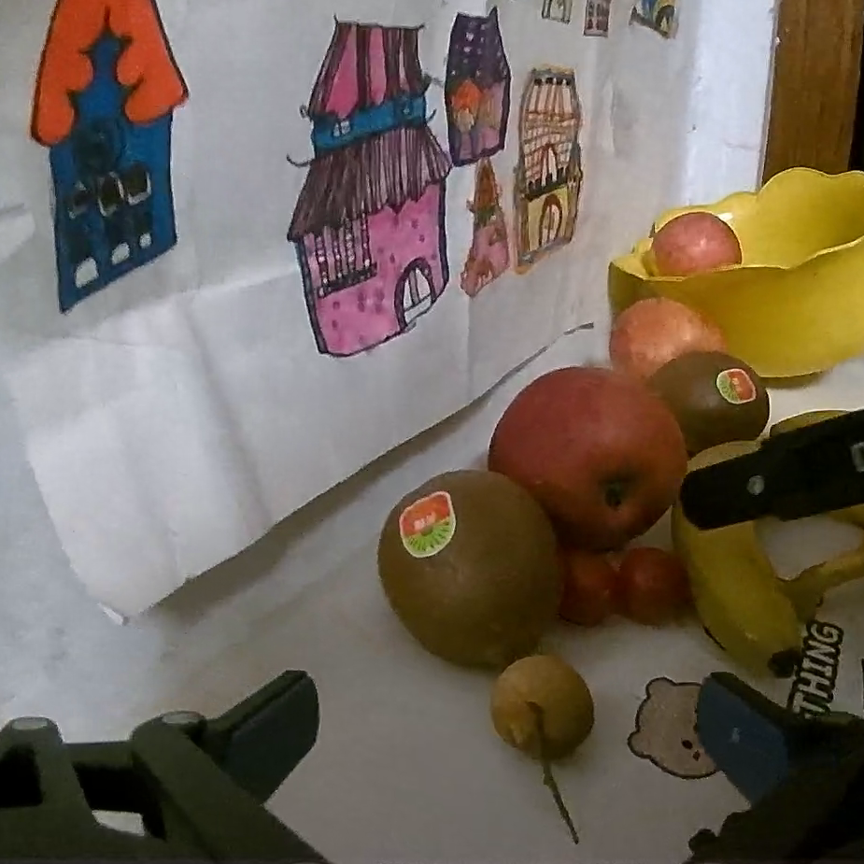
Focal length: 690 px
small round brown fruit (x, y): (543, 700)
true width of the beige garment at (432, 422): beige garment not visible
